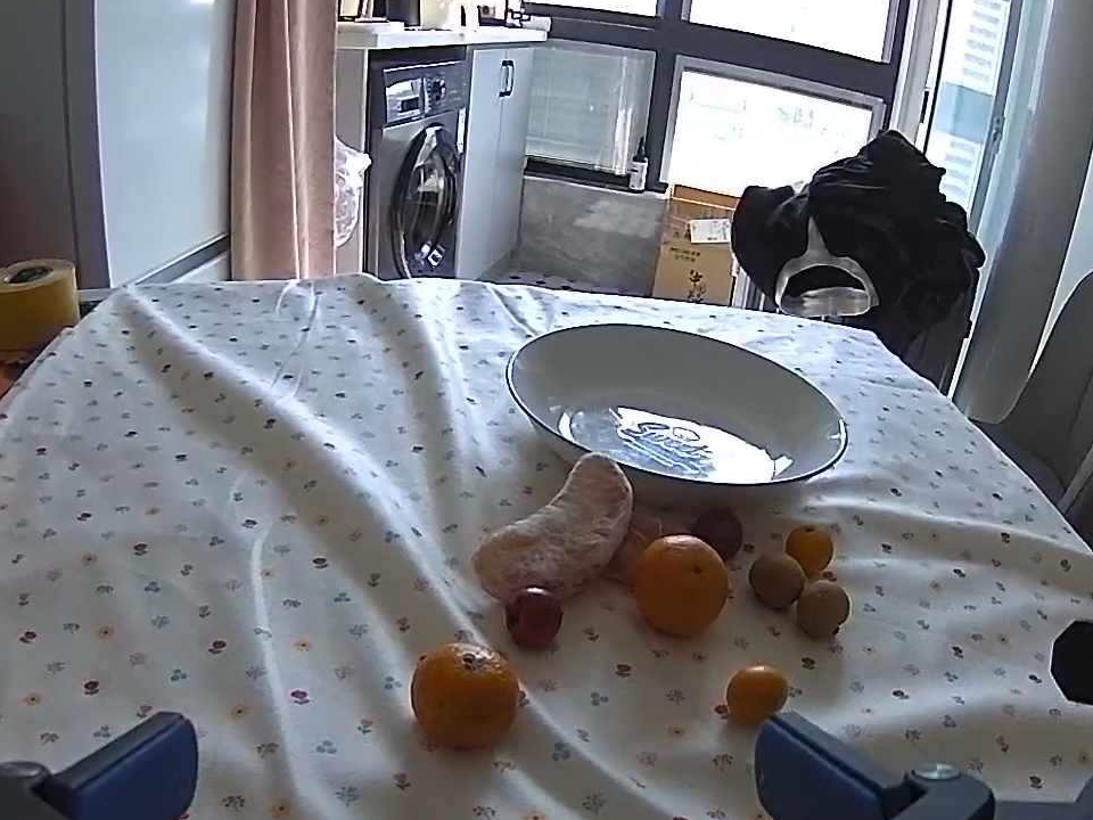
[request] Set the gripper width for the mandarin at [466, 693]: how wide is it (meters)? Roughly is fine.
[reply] 0.04 meters
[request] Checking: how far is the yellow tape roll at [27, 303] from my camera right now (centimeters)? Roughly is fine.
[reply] 57 centimeters
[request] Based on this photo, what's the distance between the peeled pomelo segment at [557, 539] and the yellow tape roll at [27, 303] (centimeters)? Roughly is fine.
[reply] 46 centimeters
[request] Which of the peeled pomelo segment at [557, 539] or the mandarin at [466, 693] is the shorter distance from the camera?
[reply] the mandarin
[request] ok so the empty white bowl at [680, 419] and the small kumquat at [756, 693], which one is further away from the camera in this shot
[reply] the empty white bowl
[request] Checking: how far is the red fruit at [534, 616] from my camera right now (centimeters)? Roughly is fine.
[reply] 36 centimeters
